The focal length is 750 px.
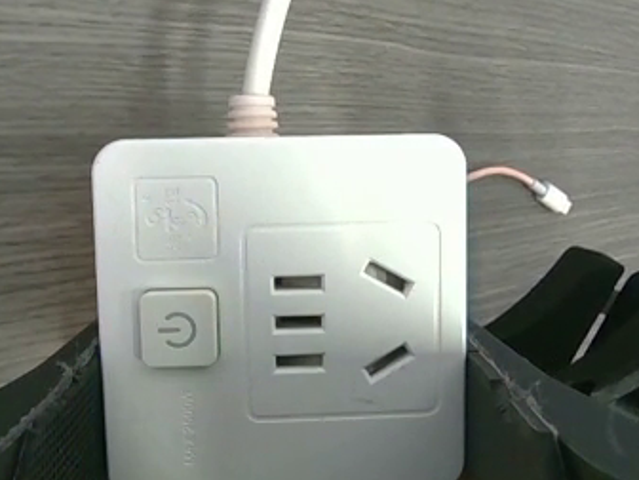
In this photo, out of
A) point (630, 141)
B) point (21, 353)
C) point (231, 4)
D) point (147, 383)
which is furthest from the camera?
point (630, 141)

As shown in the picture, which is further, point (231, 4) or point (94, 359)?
point (231, 4)

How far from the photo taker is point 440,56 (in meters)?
0.29

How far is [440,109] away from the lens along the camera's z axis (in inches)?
11.50

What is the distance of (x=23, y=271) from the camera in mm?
188

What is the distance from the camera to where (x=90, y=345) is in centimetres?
12.3

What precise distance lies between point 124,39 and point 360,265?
12.5 centimetres

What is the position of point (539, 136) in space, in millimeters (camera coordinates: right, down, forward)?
(98, -46, 334)

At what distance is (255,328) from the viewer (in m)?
0.12

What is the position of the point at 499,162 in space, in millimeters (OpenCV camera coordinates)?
(75, -32, 315)

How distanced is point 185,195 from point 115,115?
103 millimetres

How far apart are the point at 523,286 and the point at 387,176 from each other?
0.22 metres

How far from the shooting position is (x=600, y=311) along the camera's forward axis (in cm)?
22.4

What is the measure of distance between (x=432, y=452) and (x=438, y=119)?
0.629 ft

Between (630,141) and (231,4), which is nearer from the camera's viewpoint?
(231,4)

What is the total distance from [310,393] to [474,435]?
2.9 centimetres

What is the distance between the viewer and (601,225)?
1.197 feet

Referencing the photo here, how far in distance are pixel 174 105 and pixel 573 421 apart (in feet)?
0.51

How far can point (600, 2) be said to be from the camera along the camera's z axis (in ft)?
1.22

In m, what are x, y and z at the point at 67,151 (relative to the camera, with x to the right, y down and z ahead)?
(-0.066, -0.023, 0.196)

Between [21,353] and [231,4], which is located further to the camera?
[231,4]

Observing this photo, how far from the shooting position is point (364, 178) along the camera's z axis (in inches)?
4.53

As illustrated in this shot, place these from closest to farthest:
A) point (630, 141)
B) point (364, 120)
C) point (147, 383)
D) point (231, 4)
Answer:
1. point (147, 383)
2. point (231, 4)
3. point (364, 120)
4. point (630, 141)
